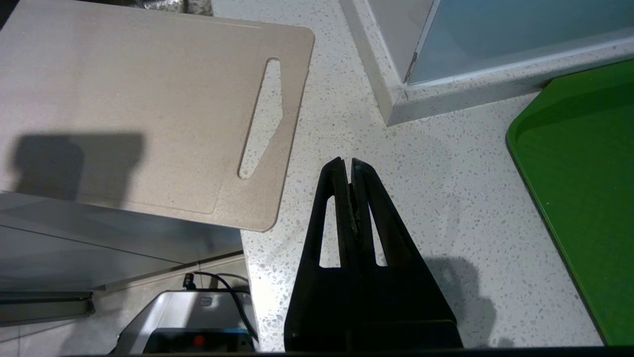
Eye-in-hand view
Depth to the green tray, please. Answer in centimetres. No need to be exact. Just the number.
31
Locate the board with one point.
(139, 109)
Looking at this photo, what's the depth of the spot at (274, 249)? Answer in centimetres. No need to be exact. Just the number.
30
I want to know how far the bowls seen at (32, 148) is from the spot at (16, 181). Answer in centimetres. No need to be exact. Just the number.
Bowls not visible
